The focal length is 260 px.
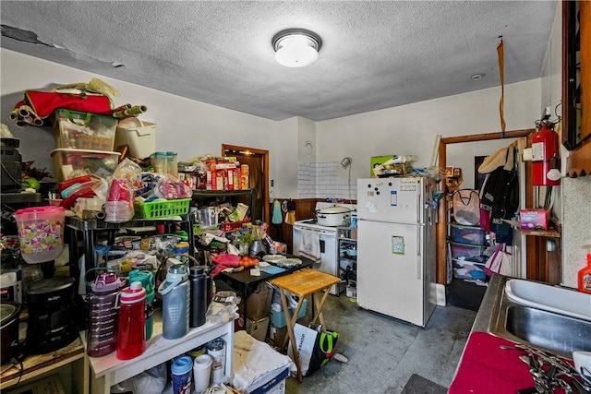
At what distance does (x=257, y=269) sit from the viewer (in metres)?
2.25

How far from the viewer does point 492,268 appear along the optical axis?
11.0 ft

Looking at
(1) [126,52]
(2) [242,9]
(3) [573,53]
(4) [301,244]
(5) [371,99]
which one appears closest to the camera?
(3) [573,53]

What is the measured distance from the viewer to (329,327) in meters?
2.63

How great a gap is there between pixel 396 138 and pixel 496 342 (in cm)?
282

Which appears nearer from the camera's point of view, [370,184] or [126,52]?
[126,52]

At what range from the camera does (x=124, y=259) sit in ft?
4.17

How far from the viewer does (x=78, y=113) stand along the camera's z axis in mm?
1909

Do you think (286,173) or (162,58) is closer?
(162,58)

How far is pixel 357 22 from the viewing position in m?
1.67

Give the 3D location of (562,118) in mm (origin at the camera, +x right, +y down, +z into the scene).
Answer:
(1036, -304, 1016)

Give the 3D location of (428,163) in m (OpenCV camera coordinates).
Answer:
(1.62, -0.41, 3.20)

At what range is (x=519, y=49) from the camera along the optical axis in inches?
79.0

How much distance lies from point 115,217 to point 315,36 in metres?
1.66

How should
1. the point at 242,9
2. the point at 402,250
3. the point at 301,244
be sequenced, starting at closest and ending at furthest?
the point at 242,9 < the point at 402,250 < the point at 301,244

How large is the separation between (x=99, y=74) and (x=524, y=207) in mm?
4262

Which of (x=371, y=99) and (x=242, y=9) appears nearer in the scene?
(x=242, y=9)

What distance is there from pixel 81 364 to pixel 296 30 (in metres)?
2.15

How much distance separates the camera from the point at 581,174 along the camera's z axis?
878 millimetres

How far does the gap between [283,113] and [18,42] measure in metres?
2.57

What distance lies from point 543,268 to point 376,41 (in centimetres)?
214

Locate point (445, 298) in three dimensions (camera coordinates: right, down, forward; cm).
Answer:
(178, 120, 311)

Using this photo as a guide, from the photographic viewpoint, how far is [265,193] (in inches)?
155
